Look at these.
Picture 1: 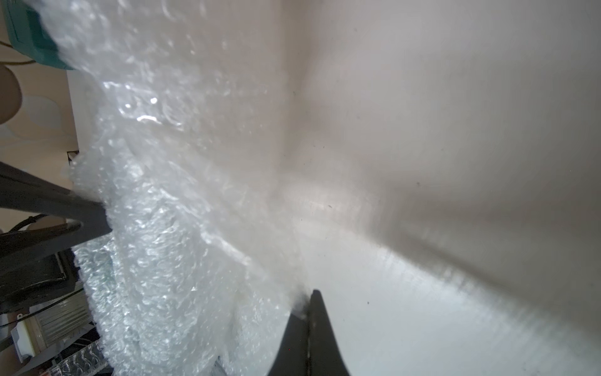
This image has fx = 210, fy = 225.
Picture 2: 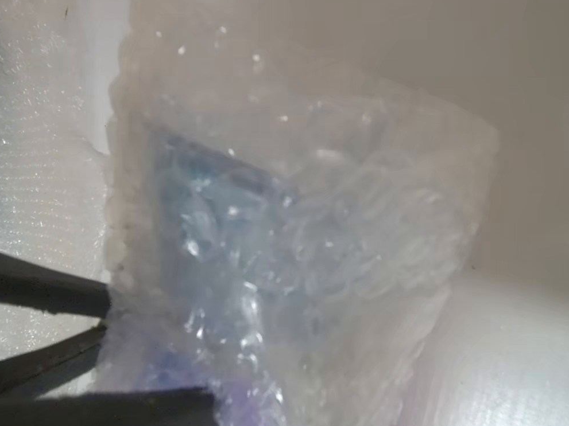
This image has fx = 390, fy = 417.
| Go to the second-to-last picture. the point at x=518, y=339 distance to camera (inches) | 3.7 |
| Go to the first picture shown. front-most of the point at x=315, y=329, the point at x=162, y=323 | point at x=315, y=329 |
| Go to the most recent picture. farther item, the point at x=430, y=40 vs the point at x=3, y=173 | point at x=3, y=173 |
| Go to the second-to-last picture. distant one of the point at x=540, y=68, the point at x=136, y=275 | point at x=136, y=275 |
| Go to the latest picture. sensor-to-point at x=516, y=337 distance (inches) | 5.0 |
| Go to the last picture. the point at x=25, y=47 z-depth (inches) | 13.6 |
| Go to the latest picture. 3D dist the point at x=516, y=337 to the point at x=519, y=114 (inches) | 2.8 |
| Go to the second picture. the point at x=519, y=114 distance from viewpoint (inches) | 5.0 |
